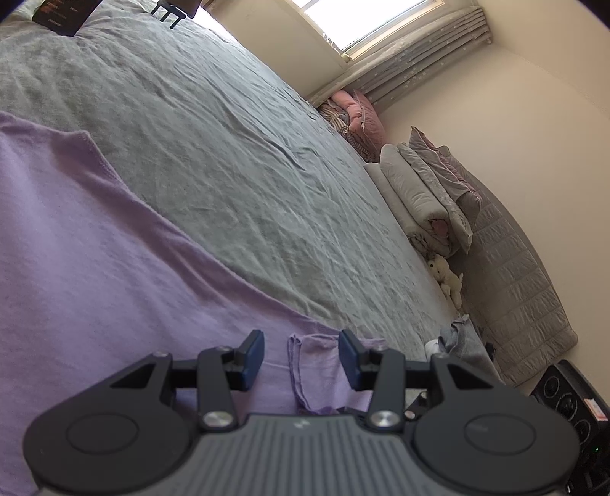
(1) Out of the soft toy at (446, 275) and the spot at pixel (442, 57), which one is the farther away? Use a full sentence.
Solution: In this photo, of the soft toy at (446, 275) and the spot at pixel (442, 57), the more distant one is the spot at pixel (442, 57).
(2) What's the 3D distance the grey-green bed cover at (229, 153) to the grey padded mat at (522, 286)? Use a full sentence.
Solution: The 3D distance between the grey-green bed cover at (229, 153) and the grey padded mat at (522, 286) comes to 173.3 centimeters.
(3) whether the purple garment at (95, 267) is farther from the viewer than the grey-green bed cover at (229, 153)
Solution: No
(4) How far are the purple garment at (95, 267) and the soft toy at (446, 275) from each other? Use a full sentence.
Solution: A straight line from the purple garment at (95, 267) to the soft toy at (446, 275) would be 151.0 centimeters long.
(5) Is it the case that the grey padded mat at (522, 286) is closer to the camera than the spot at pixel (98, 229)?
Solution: No
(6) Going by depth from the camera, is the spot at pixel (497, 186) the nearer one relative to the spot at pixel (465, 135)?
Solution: Yes
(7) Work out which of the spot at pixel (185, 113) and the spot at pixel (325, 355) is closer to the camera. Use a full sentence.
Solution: Of the spot at pixel (185, 113) and the spot at pixel (325, 355), nearest the camera position is the spot at pixel (325, 355).
